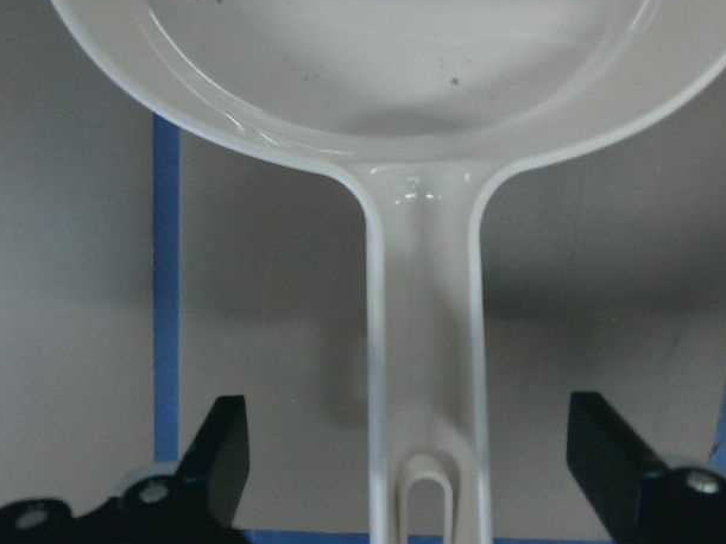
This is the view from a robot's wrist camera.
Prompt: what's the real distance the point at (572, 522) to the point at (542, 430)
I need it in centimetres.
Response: 4.7 centimetres.

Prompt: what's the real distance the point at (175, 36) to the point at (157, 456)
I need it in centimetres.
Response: 16.9 centimetres.

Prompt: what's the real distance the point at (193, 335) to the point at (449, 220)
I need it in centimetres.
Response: 12.7 centimetres.

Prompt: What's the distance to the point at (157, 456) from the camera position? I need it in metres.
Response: 0.237 metres.

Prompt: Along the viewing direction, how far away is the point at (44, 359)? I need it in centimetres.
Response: 22.8 centimetres.

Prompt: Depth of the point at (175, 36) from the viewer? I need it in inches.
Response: 7.9 inches.

